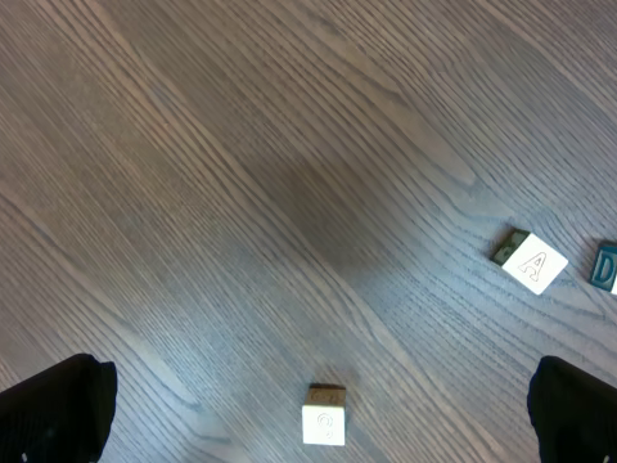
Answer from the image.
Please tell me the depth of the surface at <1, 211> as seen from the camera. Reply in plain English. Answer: The camera is separated from the surface at <1, 211> by 14.1in.
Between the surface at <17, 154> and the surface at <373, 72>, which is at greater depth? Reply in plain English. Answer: Between the surface at <373, 72> and the surface at <17, 154>, the one that lies farther from the camera is the surface at <17, 154>.
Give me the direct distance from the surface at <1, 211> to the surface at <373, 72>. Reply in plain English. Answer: Between the surface at <1, 211> and the surface at <373, 72>, the distance is 13.1in.
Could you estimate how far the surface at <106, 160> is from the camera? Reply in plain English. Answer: The surface at <106, 160> sits 13.3in from the camera.
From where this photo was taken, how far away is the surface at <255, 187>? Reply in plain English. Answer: Relative to the camera, the surface at <255, 187> sits at a depth of 12.7in.
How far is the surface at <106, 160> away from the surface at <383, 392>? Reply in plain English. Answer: The direct distance between the surface at <106, 160> and the surface at <383, 392> works out to 11.4in.
